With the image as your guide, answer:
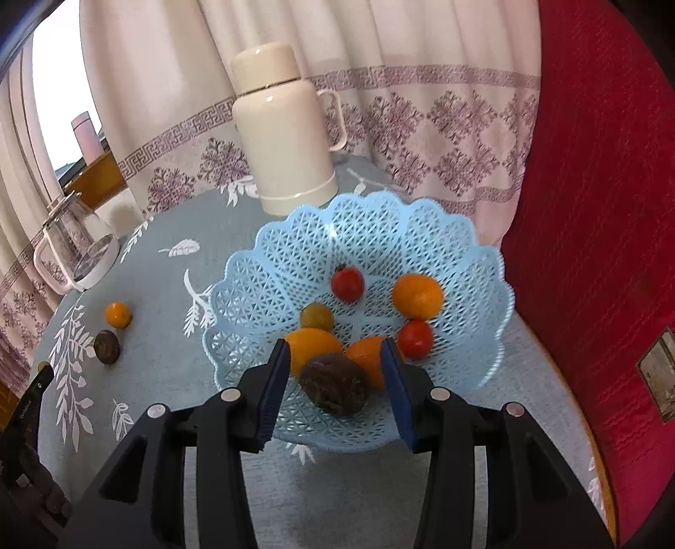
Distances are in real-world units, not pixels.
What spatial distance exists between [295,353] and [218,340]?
5.6 cm

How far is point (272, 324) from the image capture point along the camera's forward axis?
0.213 m

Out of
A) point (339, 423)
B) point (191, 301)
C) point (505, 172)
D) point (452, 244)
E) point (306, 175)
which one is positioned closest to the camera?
point (339, 423)

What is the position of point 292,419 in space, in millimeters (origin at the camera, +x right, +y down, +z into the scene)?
(-24, 79, 130)

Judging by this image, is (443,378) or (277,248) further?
(277,248)

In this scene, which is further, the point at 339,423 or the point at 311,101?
the point at 311,101

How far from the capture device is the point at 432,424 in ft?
0.220

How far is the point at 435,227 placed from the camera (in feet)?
0.698

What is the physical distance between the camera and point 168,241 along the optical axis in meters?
0.382

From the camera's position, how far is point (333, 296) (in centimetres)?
23.2

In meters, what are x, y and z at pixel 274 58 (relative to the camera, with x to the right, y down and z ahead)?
(-0.075, -0.271, 0.228)

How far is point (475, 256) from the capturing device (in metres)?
0.176

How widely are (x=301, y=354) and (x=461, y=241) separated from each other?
149mm

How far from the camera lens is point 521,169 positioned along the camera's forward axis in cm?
70.7

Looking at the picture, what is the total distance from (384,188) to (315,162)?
106mm

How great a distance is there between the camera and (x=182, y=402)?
0.585ft

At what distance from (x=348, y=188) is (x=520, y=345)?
311 millimetres

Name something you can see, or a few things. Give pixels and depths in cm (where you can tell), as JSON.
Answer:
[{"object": "blue lattice basket", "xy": [295, 245], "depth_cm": 24.7}, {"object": "dark brown fruit", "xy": [333, 388], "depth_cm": 12.9}, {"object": "red chair", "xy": [590, 211]}]
